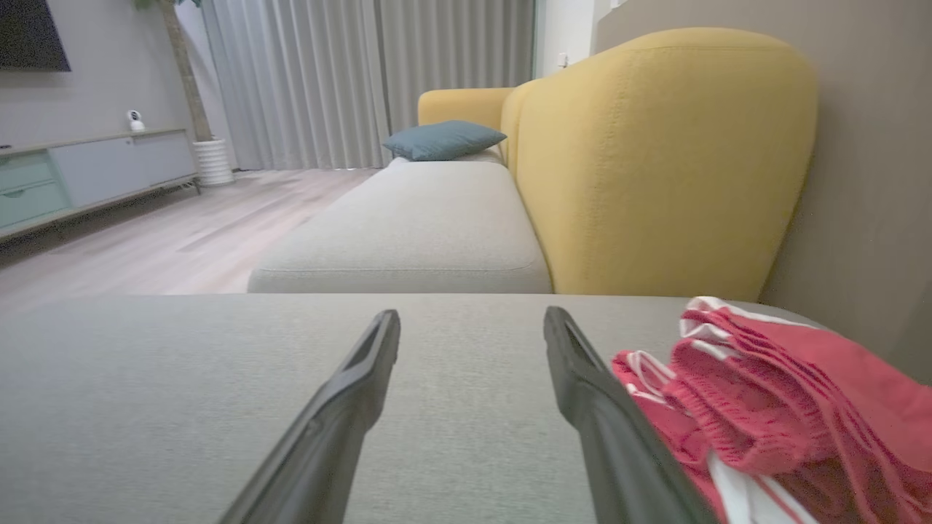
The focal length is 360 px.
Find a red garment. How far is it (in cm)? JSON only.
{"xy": [813, 417], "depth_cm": 16.0}
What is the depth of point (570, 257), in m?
0.586
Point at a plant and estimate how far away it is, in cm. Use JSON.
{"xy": [176, 46], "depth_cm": 268.8}
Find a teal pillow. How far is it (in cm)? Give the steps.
Pixel: (451, 139)
Edge pixels: (391, 150), (500, 131)
Apparent span = sqrt((500 - 391)^2 + (150 - 131)^2) = 111 px
Physical span: about 53.9 cm
Distance = focal length * physical span / apparent span = 360 * 53.9 / 111 = 174.8 cm
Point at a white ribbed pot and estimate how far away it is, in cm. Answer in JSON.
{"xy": [215, 172], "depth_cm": 298.0}
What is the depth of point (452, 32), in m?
3.172
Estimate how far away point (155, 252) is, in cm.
165.7
